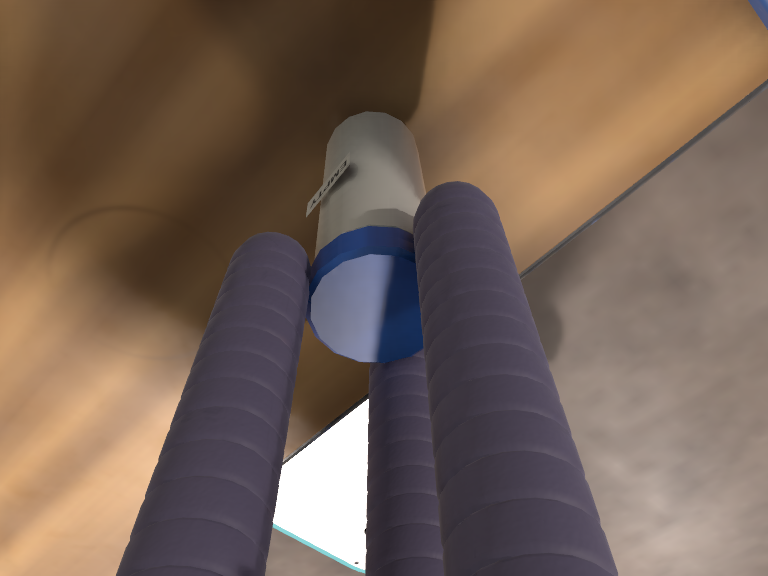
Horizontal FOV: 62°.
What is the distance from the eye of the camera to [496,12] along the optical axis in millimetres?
185

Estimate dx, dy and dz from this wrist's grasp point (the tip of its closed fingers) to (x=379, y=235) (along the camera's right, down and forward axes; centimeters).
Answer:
(0.1, -0.7, -1.7)

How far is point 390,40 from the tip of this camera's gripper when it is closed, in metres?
0.085

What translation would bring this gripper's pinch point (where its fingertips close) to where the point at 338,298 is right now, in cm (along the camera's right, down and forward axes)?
(-0.8, 0.6, -1.5)

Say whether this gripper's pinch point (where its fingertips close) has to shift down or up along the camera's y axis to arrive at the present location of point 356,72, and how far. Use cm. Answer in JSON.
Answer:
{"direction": "up", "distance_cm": 6.2}

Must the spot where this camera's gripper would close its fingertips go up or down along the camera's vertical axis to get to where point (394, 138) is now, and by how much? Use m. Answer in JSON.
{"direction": "up", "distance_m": 0.037}

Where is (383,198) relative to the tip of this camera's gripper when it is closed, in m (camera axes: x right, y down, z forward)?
(0.001, -0.016, -0.001)

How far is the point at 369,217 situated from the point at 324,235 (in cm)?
1.2

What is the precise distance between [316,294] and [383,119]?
75 mm

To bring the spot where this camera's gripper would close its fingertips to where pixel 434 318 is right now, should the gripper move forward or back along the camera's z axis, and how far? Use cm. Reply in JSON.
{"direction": "back", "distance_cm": 4.9}

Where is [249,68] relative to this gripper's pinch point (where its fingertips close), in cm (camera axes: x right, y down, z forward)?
(-4.0, -6.3, 5.2)

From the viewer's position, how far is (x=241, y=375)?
0.094 m

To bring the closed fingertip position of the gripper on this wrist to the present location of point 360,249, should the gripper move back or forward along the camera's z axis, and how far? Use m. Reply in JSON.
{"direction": "back", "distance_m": 0.020}

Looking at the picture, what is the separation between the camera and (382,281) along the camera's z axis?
124mm

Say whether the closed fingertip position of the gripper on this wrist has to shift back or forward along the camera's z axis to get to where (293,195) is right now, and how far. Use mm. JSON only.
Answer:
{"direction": "forward", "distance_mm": 77}

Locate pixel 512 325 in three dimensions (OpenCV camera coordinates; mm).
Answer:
(17, 5, 85)

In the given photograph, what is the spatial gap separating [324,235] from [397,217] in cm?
1.6

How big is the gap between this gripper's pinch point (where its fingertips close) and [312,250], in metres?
0.093

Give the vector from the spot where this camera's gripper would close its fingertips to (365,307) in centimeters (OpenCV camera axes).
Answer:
(-0.2, 0.8, -1.3)

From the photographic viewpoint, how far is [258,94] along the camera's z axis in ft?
0.649
